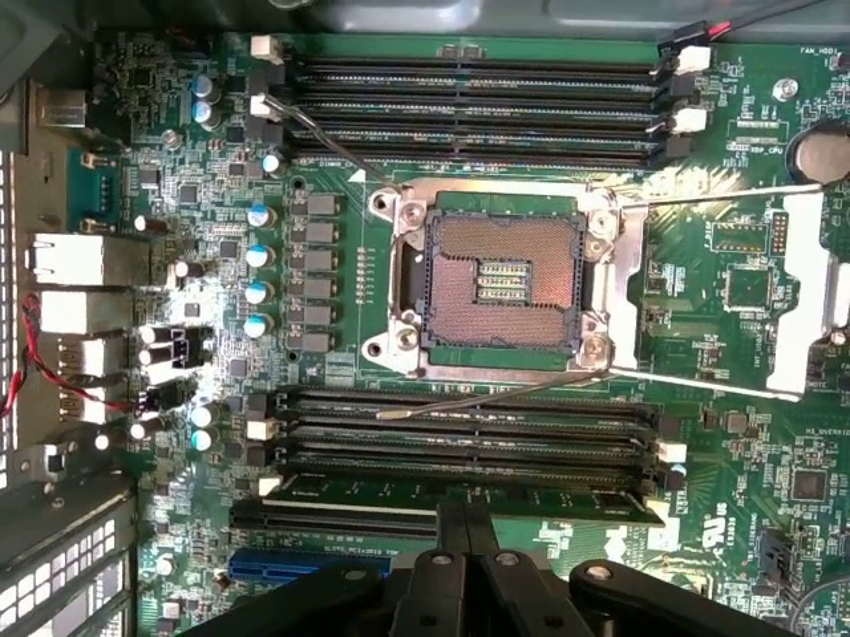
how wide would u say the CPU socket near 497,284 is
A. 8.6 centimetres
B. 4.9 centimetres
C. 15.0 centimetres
A

